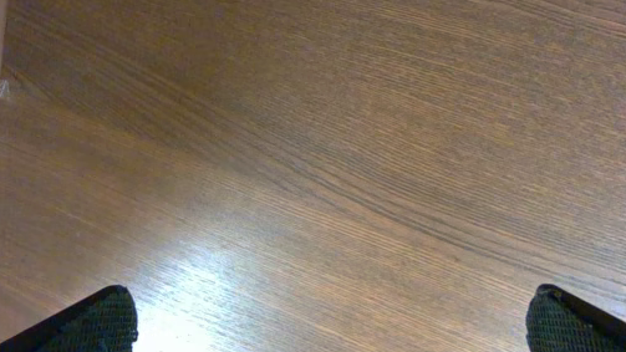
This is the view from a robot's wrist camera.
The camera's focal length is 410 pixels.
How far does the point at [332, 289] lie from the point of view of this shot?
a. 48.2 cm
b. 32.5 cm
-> b
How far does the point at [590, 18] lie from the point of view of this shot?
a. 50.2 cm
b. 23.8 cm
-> b
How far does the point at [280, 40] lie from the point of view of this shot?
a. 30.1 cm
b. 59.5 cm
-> a
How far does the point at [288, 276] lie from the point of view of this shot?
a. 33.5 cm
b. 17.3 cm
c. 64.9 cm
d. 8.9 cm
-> a
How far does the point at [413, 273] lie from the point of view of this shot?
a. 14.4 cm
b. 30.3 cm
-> b
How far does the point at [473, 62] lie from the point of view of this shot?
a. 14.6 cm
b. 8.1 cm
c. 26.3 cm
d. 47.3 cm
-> c
